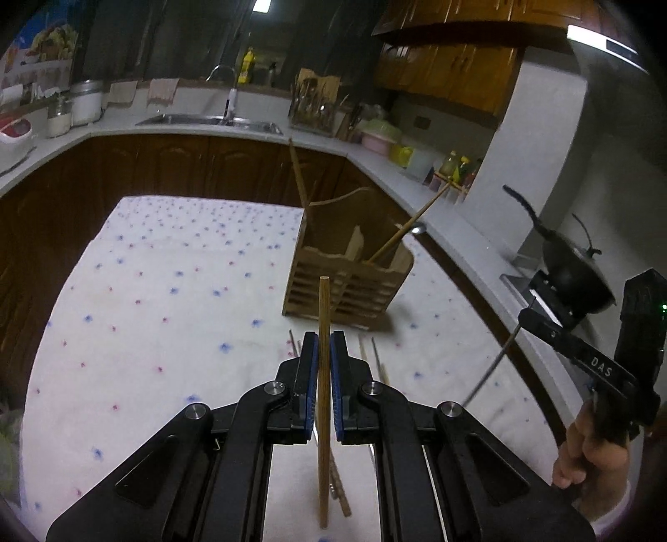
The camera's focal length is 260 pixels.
Q1. What distance separates pixel (367, 208) from pixel (265, 327)? Answer in inches.
A1. 8.2

Q2. How far off is pixel (335, 124) from whoever took this picture? Answer in inches.
A2. 62.4

Q3. Depth to pixel (206, 98), please. Answer in inches.
A3. 49.8

